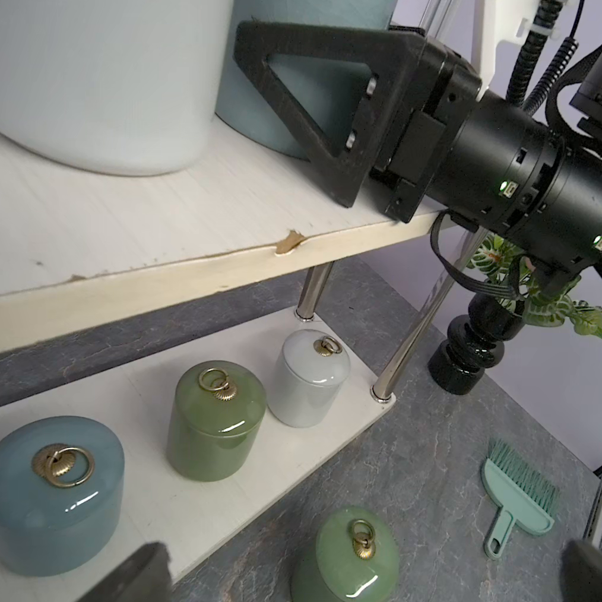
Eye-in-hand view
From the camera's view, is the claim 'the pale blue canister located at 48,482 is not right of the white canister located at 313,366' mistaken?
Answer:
no
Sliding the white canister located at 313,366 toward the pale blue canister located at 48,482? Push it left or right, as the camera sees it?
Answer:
left
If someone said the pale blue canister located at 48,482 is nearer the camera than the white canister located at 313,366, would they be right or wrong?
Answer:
right
